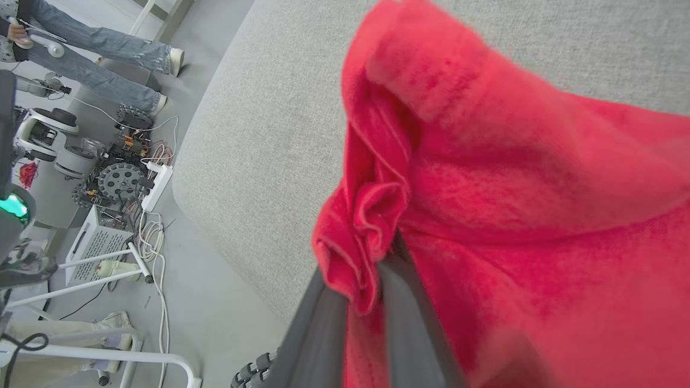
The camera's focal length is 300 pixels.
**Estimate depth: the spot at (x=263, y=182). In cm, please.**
29.9

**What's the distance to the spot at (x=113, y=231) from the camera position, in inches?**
69.9

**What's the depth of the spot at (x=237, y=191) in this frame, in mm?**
330

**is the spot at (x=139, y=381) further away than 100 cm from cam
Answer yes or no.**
yes

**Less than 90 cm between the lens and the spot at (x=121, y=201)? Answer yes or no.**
no

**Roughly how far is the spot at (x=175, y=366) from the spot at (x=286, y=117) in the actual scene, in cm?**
142.5

